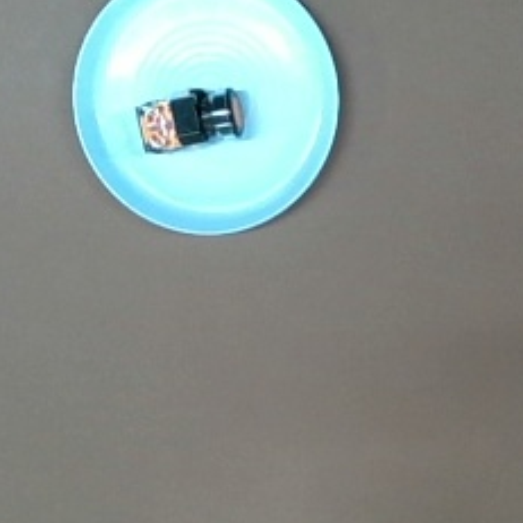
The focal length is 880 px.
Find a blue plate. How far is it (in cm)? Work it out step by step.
Pixel: (213, 26)
Edge pixels: (73, 98), (338, 98)
Size in the image = 338 - 73 = 265 px
Physical size ~ 18.5 cm
Depth = focal length * physical size / size in the image = 880 * 18.5 / 265 = 61.4 cm
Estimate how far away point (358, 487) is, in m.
0.665
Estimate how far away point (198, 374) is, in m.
0.657
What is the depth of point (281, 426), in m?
0.660
